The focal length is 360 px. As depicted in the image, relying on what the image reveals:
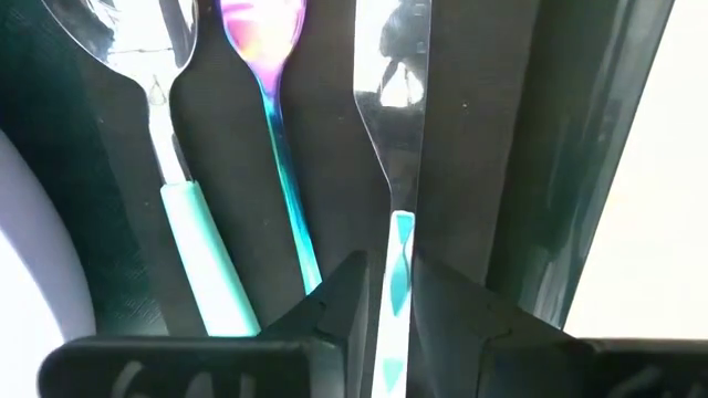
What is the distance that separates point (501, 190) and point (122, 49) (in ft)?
0.361

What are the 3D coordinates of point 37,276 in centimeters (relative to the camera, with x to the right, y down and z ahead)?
(-8.7, 2.1, 9.7)

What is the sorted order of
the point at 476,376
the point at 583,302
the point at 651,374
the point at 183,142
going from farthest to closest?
the point at 583,302 → the point at 183,142 → the point at 476,376 → the point at 651,374

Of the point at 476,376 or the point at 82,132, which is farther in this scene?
the point at 82,132

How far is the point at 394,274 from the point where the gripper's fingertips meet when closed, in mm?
8

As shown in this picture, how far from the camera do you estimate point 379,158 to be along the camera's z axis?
0.339ft

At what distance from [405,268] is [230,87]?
74mm

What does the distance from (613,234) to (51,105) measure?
0.180 metres

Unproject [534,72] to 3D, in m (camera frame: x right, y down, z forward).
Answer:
(0.044, -0.032, 0.087)

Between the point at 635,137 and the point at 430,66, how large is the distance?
0.063 m

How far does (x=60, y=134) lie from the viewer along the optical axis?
11.1 cm

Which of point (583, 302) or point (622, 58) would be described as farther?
point (583, 302)

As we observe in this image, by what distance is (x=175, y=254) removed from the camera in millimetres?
126

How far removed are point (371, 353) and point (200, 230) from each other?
0.236 ft

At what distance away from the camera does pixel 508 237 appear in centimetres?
10.6

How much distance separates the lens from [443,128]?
0.096 m

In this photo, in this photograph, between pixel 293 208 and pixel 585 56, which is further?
pixel 293 208

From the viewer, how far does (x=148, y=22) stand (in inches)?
3.57

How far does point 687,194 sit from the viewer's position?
0.348ft

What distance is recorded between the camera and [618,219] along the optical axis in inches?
4.41

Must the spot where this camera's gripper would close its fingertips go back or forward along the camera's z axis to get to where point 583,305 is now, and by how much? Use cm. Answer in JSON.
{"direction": "forward", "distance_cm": 1.9}

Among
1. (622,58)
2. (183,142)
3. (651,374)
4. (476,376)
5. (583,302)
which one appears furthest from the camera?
(583,302)

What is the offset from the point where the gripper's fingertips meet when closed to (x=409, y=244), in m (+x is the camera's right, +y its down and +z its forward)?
(0.006, -0.005, 0.002)

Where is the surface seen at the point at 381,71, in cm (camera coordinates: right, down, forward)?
(0.7, -3.3, 9.2)

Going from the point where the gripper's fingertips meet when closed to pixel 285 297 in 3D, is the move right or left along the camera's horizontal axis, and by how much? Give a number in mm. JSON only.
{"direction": "left", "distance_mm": 35}

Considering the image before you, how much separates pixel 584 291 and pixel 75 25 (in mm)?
176

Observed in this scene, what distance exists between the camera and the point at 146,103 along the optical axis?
0.103m
